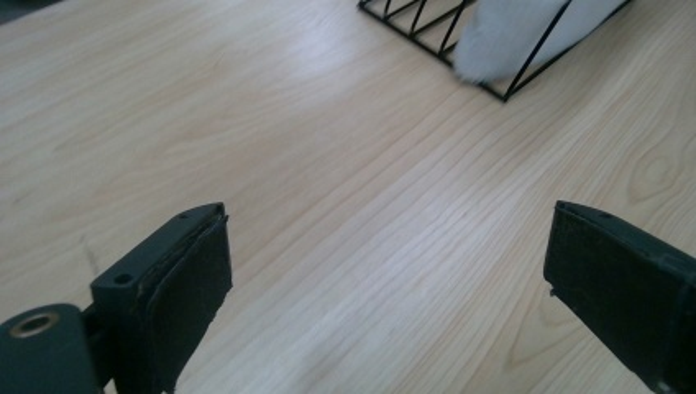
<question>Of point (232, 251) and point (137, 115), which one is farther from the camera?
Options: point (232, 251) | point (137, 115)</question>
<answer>point (137, 115)</answer>
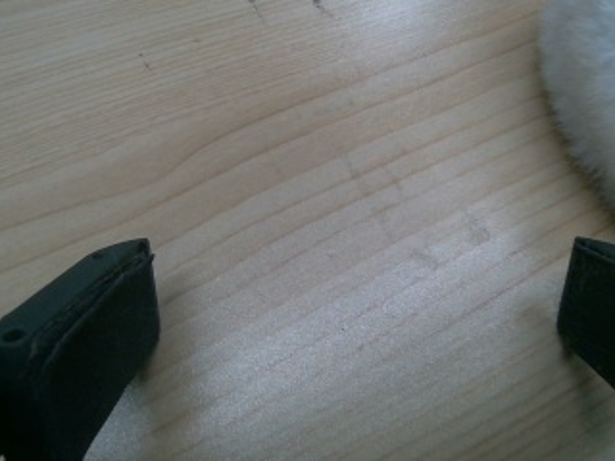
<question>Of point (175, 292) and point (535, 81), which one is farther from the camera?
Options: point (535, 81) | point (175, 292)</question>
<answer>point (535, 81)</answer>
